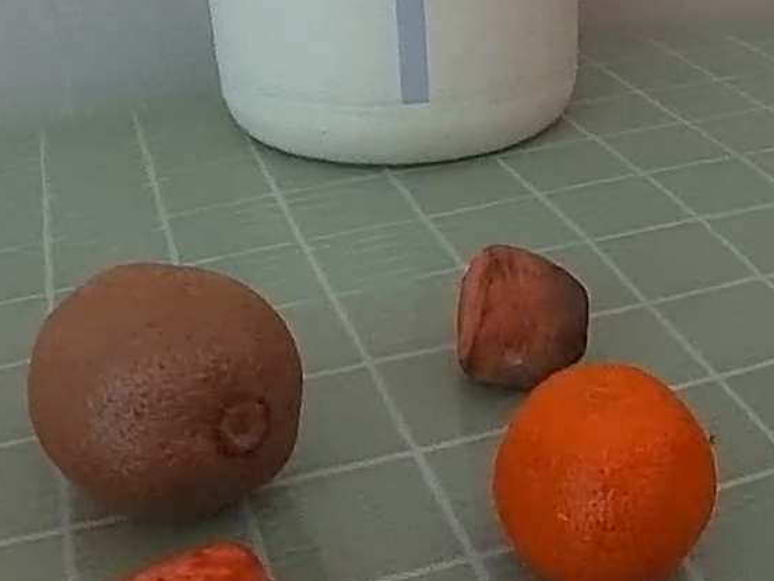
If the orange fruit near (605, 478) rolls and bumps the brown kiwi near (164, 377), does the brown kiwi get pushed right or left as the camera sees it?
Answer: Left.
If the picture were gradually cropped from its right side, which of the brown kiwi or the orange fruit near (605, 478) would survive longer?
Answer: The brown kiwi.
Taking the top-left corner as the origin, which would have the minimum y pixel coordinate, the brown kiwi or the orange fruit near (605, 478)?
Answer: The brown kiwi.
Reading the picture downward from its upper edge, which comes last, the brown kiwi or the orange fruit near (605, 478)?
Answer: The orange fruit.
